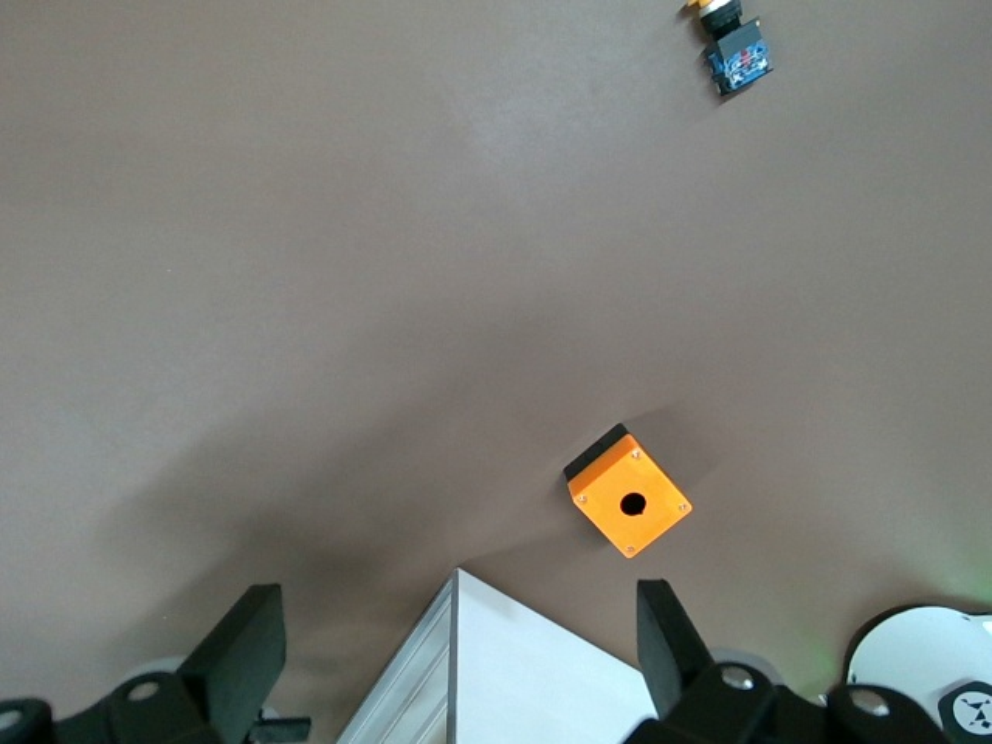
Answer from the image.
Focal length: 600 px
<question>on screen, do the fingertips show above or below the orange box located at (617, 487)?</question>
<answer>below</answer>
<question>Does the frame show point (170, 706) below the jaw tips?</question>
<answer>yes</answer>
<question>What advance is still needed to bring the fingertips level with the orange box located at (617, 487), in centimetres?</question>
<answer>32.6 cm</answer>
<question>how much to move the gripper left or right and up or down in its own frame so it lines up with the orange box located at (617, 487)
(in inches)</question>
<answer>4.4 in to the right / 2.8 in down</answer>
